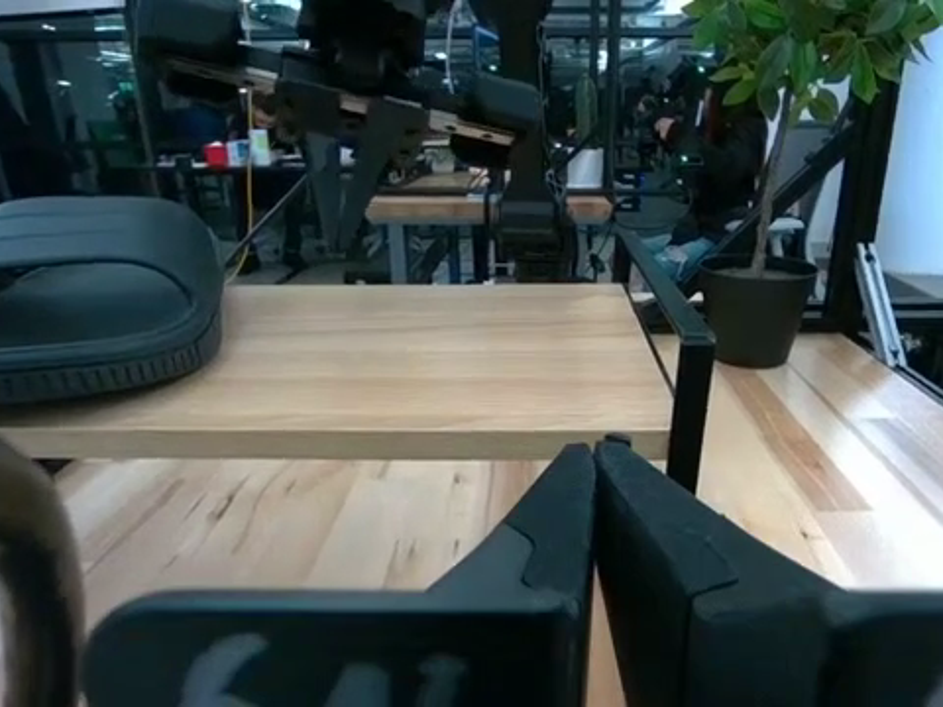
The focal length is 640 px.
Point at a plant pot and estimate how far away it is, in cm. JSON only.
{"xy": [755, 305], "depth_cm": 62.1}
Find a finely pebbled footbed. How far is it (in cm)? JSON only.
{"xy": [77, 285], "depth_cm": 23.7}
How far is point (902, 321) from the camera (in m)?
0.67
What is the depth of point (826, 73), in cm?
51.8
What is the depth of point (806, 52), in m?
0.51
